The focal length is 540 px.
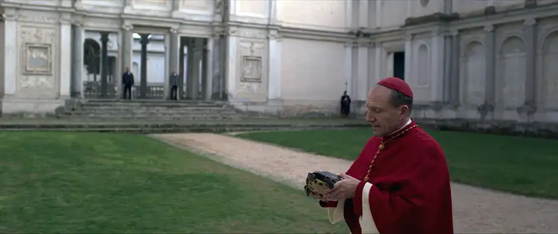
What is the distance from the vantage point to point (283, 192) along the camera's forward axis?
8.37 meters

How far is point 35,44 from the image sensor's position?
22938 mm

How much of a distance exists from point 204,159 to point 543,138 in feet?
44.6

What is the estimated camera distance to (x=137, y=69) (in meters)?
43.2

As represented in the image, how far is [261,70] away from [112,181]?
791 inches

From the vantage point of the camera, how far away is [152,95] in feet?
112

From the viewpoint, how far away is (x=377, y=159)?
2.64 m

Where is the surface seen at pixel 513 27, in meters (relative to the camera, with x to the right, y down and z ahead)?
(9.74, -3.71, 22.50)

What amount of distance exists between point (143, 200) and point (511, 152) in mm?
10528

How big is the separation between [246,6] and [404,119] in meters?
25.8

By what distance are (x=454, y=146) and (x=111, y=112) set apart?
14.3m

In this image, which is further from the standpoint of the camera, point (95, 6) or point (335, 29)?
point (335, 29)

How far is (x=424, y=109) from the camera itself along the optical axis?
25.9 metres

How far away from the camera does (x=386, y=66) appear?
30.2 m

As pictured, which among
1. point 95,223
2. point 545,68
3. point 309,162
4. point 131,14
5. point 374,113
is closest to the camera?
point 374,113

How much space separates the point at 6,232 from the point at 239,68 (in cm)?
2247

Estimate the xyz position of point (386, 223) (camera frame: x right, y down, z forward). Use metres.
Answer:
(0.48, 0.48, 2.44)

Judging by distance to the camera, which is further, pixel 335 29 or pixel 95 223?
pixel 335 29

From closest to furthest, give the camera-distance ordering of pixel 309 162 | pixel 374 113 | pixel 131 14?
pixel 374 113 → pixel 309 162 → pixel 131 14

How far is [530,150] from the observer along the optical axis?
48.5ft

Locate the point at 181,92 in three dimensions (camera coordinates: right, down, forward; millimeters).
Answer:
(-5426, -1352, 30172)

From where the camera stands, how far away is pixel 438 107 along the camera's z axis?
2522 cm

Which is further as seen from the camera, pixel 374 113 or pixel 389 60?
pixel 389 60
